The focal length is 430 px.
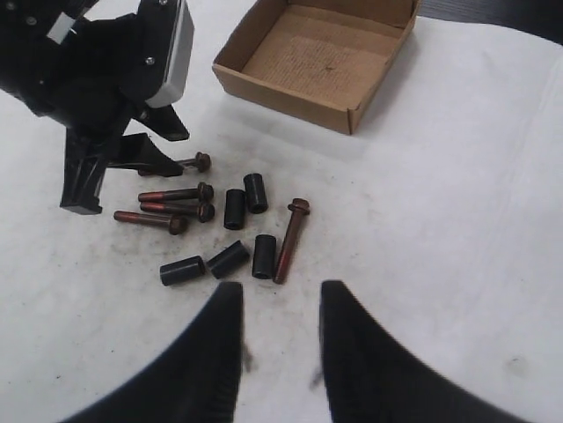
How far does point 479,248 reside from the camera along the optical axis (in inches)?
13.46

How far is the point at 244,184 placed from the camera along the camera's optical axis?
1.300 ft

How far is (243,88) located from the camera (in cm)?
43.7

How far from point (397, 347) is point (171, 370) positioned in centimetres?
4.2

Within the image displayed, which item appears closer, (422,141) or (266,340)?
(266,340)

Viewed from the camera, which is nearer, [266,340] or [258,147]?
[266,340]

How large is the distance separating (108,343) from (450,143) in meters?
0.342

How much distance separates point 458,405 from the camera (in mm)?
64

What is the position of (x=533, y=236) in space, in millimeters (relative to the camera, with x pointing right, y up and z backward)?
(196, -35, -339)

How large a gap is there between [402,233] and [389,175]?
0.183 feet

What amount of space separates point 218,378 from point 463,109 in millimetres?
389

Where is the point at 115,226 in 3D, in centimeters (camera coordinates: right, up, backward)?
(-15.9, -3.3, -41.2)

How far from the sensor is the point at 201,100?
1.533ft

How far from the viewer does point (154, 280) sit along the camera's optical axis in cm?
37.9

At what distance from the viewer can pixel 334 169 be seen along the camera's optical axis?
1.308ft

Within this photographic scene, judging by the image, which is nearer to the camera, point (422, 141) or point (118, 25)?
point (118, 25)

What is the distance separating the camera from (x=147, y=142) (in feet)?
1.069
